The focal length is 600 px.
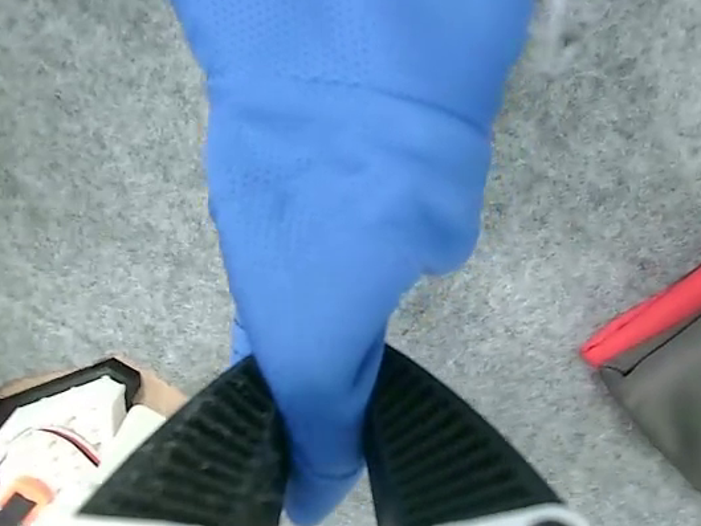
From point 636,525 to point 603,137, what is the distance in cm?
19.6

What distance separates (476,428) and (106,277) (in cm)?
18.4

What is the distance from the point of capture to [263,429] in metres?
0.10

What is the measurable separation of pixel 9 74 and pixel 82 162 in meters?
0.04

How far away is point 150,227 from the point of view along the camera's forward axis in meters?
0.23

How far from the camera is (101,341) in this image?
0.832ft

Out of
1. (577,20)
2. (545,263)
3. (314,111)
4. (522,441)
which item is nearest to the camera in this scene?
(314,111)

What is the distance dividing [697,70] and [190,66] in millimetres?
169

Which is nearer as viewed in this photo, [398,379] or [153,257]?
[398,379]

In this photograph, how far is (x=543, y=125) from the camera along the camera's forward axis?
20.6 cm

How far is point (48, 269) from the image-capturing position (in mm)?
240

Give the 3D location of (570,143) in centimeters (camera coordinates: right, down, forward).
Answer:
(7.7, -4.2, 20.9)

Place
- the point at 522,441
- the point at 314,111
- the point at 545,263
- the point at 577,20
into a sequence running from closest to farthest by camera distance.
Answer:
the point at 314,111
the point at 577,20
the point at 545,263
the point at 522,441

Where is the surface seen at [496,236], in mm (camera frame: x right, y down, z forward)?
(55, -10, 225)

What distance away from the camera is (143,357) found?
0.839ft

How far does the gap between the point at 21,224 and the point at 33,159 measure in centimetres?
2.7

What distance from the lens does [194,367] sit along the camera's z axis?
256 mm

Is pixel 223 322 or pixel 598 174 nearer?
pixel 598 174

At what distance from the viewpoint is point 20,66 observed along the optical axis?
8.20 inches

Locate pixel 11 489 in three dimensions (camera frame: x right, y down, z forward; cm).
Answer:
(-13.7, 9.2, 24.8)

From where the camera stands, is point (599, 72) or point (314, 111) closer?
point (314, 111)

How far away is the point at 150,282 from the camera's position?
24.1 centimetres

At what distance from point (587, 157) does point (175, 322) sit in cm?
17.1
